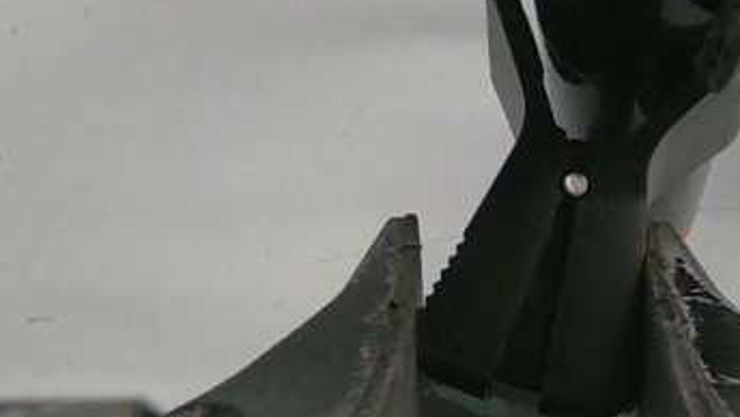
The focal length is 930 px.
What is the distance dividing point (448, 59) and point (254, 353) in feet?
0.49

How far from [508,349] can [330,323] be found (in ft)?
0.10

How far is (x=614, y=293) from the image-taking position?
123mm

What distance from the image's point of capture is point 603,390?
0.12 m

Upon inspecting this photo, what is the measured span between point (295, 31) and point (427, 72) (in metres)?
0.07

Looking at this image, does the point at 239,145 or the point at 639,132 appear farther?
the point at 239,145

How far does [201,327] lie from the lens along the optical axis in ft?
1.27

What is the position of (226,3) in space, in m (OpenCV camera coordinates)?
(-0.066, -0.098, 0.455)

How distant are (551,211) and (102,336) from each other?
11.71 inches

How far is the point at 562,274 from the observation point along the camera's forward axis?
0.13 m

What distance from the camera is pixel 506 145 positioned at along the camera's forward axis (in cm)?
39.0

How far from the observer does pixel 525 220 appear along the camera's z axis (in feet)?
0.43

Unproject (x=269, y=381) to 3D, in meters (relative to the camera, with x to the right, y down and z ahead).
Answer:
(-0.008, 0.015, 0.089)

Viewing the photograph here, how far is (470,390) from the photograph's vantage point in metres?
0.12

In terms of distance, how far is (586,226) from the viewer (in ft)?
0.42

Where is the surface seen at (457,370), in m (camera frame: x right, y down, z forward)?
(0.012, 0.021, 0.125)

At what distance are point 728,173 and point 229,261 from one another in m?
0.21

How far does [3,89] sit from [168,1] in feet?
0.27

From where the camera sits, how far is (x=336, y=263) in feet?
1.26
